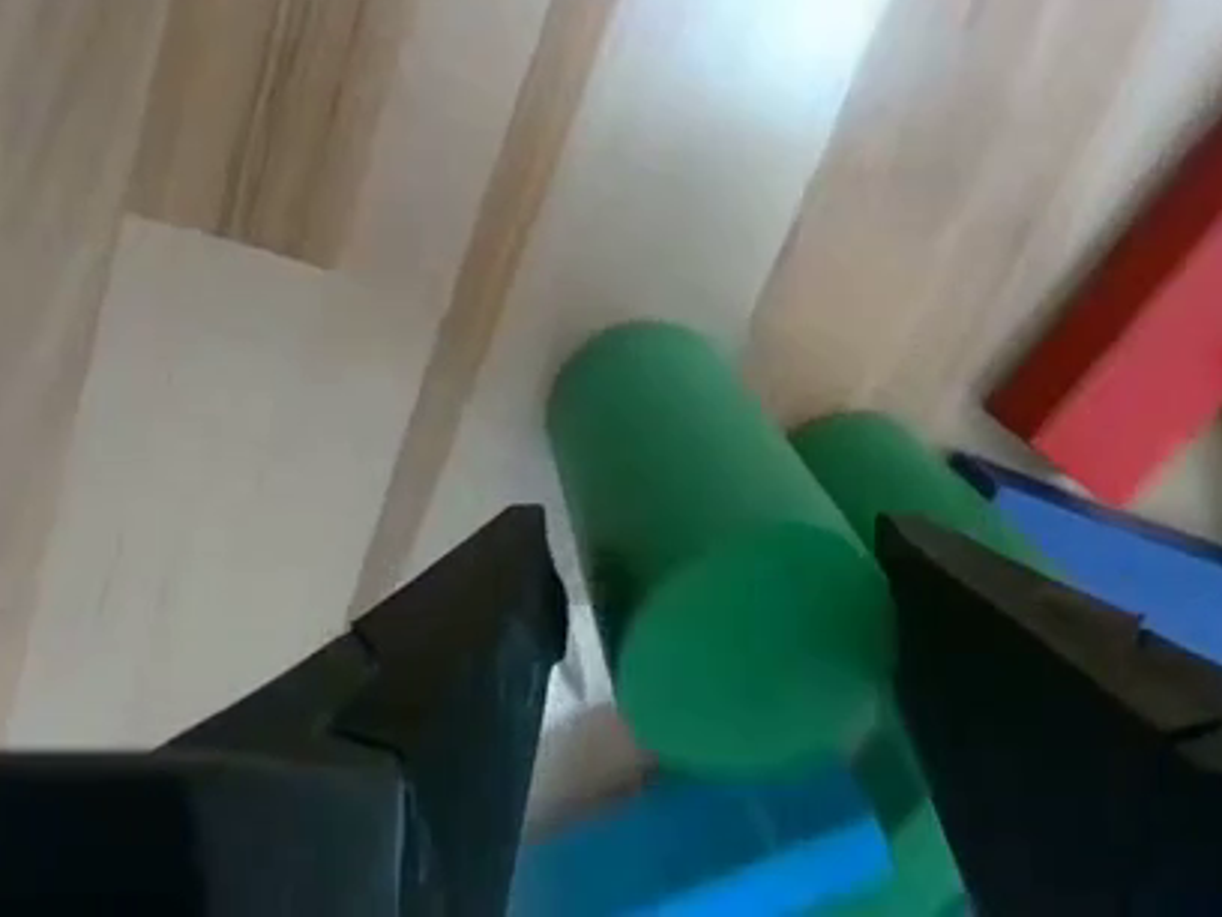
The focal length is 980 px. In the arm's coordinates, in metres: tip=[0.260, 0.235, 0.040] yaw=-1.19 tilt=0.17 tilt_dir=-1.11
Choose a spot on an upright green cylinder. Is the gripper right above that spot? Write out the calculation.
Upright green cylinder: at (738, 624)
Spot straight below the gripper: (723, 547)
Offset right in the picture ~ -0.003 m
Offset up in the picture ~ 0.002 m
Picture right, in the arm's axes = (cos(yaw), sin(yaw)) = (cos(-1.19), sin(-1.19)) = (0.372, -0.928)
Picture up, in the arm's axes = (-sin(yaw), cos(yaw)) = (0.928, 0.372)
Move = offset right * picture right + offset up * picture up = -0.003 * (0.372, -0.928) + 0.002 * (0.928, 0.372) = (0.001, 0.004) m
New position = tip + move = (0.260, 0.235) + (0.001, 0.004) = (0.261, 0.239) m
Distance to move = sqrt(0.001**2 + 0.004**2) = 0.004 m
Lined up (within 0.02 m)? 0.004 < 0.02, so yes
